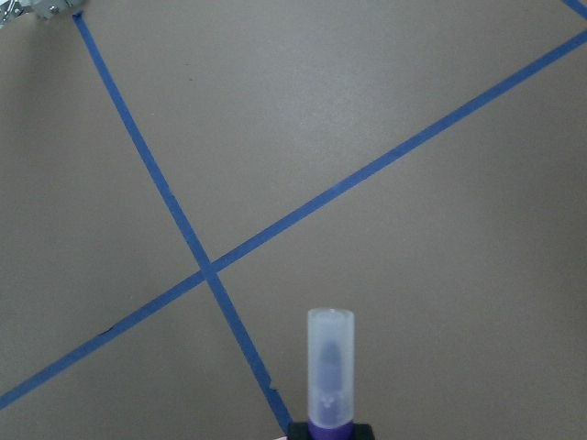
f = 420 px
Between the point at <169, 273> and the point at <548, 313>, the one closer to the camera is the point at <548, 313>.
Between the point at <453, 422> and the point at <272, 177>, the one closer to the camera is the point at <453, 422>.
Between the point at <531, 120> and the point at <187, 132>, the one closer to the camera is the point at <531, 120>.
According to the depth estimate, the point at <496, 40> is 37.7 cm from the camera.
